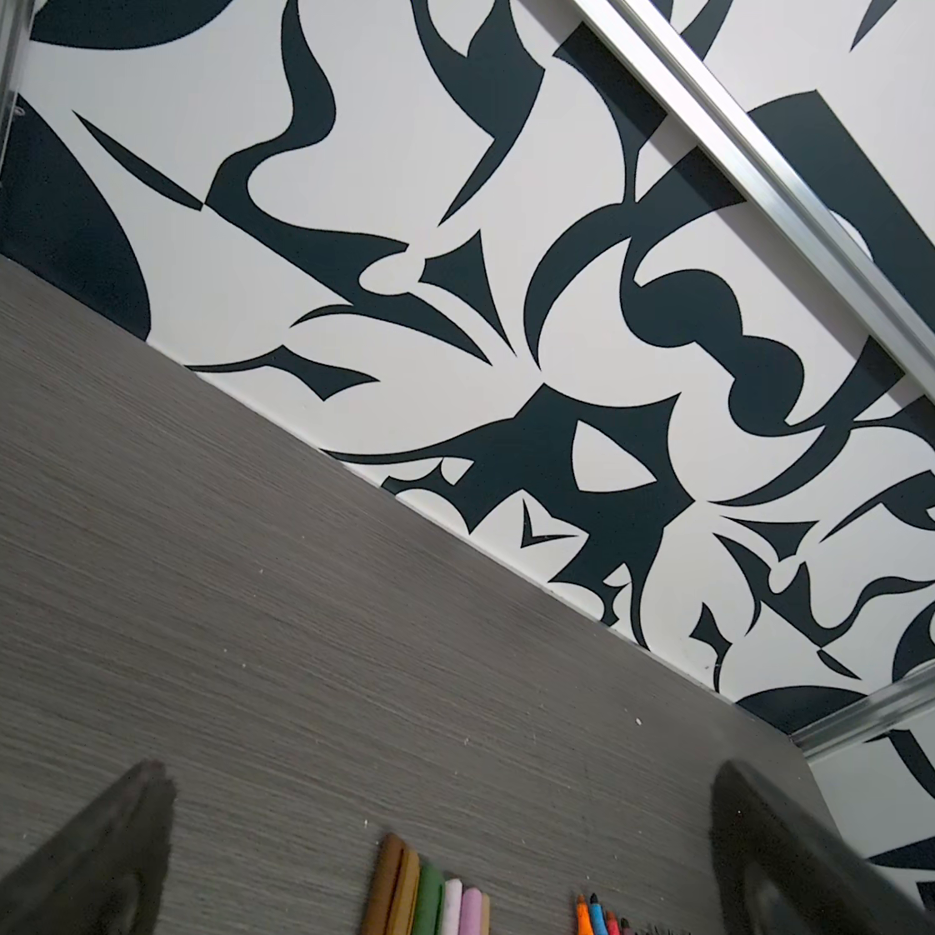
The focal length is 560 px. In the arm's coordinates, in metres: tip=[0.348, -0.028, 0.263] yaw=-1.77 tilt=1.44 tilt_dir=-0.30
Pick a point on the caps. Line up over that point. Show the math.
Caps: pixel (428, 909)
Spot straight below the gripper: below the picture
Offset right in the picture: about 0.172 m
Offset up in the picture: about 0.081 m
Picture right, in the arm's axes = (cos(yaw), sin(yaw)) = (cos(-1.77), sin(-1.77)) = (-0.198, -0.980)
Picture up, in the arm's axes = (-sin(yaw), cos(yaw)) = (0.980, -0.198)
Move = offset right * picture right + offset up * picture up = 0.172 * (-0.198, -0.980) + 0.081 * (0.980, -0.198) = (0.045, -0.185) m
Target = tip + move = (0.348, -0.028) + (0.045, -0.185) = (0.393, -0.213) m
Distance to move = sqrt(0.045^2 + (-0.185)^2) = 0.190 m
Lined up before moving (within 0.02 m)? 0.190 >= 0.02, so no
